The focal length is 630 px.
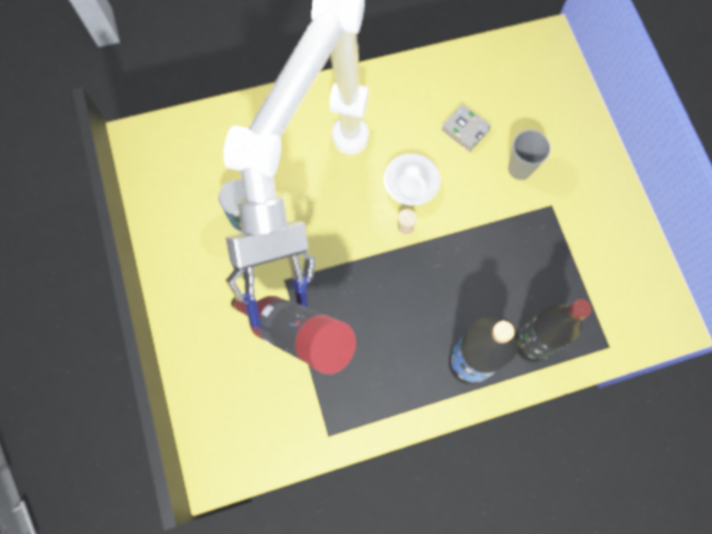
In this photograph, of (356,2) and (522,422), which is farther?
(522,422)

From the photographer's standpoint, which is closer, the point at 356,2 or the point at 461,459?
the point at 356,2

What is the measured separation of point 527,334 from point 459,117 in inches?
20.74

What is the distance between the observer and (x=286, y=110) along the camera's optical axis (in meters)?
0.92

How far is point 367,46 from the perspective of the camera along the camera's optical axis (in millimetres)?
2282

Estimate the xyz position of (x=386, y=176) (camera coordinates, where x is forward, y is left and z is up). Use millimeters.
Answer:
(1345, -67, 193)

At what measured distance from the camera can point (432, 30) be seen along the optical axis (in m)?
2.30

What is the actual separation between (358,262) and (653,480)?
1207mm

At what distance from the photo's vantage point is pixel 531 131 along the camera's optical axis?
131.2 cm

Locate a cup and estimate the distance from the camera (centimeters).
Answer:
(530, 151), 136.9 centimeters

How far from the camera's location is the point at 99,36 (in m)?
2.23

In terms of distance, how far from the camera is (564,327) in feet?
3.43

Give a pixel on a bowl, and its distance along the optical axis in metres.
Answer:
[412,179], 1.384 metres

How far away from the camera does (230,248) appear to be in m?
0.93

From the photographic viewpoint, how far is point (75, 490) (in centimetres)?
182.5

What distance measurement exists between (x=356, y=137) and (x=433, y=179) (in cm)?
19.2

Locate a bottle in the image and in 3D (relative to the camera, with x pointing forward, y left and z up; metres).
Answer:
(484,350), at (1.008, -0.210, -0.136)

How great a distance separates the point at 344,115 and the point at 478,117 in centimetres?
32.0

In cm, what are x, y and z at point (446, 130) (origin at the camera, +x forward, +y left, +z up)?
(140.3, -20.5, 30.6)
